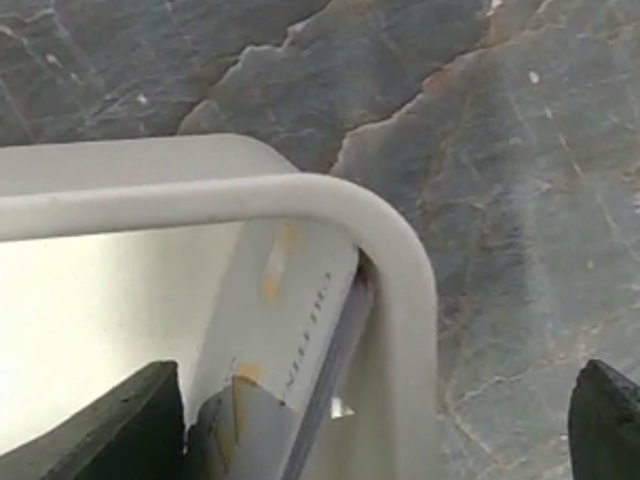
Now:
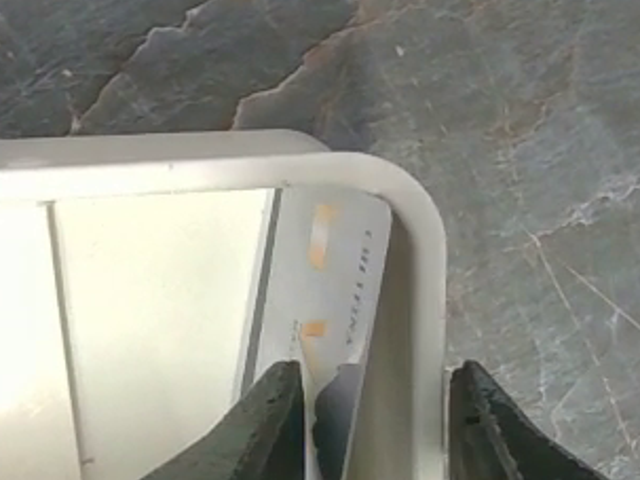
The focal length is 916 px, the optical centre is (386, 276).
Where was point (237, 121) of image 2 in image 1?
[340, 157]
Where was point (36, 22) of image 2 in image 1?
[108, 38]
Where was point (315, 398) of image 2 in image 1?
moved
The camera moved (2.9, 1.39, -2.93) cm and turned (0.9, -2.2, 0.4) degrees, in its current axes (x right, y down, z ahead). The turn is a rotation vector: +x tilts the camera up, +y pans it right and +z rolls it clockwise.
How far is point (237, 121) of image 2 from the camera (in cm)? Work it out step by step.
Same point in image 1: (340, 157)
Lens distortion: small
Corrected for the turn = (340, 157) rotated by (-0.9, 2.2, -0.4) degrees = (374, 172)
Disparity in x = 374 − 237 = 137 px
Pixels from centre = 374 − 386 = -12 px
Depth = (focal length × move right − pixels from centre × move ahead) ÷ disparity = (916 × 2.9 − (-12) × (-2.93)) ÷ 137 = (2656.4 − 35.16) ÷ 137 = 2621.24 ÷ 137 = 19.1 cm
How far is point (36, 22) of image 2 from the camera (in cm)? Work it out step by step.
Same point in image 1: (108, 38)
Lens distortion: small
Corrected for the turn = (108, 38) rotated by (-0.9, 2.2, -0.4) degrees = (145, 58)
Disparity in x = 145 − 36 = 109 px
Pixels from centre = 145 − 386 = -241 px
Depth = (focal length × move right − pixels from centre × move ahead) ÷ disparity = (916 × 2.9 − (-241) × (-2.93)) ÷ 109 = (2656.4 − 706.13) ÷ 109 = 1950.27 ÷ 109 = 17.9 cm
